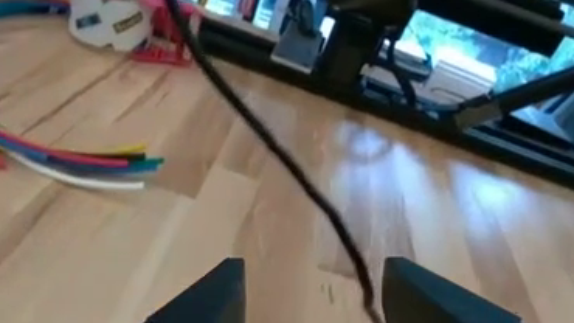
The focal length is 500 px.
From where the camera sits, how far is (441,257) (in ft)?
1.282

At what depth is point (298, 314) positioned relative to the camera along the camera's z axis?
0.289 meters

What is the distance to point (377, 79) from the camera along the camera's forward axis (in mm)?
639

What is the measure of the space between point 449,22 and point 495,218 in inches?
22.40

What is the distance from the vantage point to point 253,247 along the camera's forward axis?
12.82 inches

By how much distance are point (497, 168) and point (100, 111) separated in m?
0.433

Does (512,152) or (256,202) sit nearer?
(256,202)

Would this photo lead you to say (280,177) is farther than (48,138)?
Yes

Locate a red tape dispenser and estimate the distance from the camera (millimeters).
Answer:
(123, 19), 491 millimeters

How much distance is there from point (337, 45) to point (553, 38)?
55.4 centimetres

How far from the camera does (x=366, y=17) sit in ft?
1.843

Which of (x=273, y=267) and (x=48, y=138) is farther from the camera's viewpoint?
(x=48, y=138)

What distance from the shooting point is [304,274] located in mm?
320

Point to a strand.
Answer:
(106, 159)

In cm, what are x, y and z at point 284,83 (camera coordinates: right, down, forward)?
(-0.4, -9.0, 59.1)

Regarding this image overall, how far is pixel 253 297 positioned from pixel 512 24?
2.720 ft

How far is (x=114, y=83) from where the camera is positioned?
0.452 m

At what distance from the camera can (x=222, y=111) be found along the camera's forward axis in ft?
1.562

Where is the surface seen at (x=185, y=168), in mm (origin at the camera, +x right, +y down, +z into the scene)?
(-77, 6, 374)
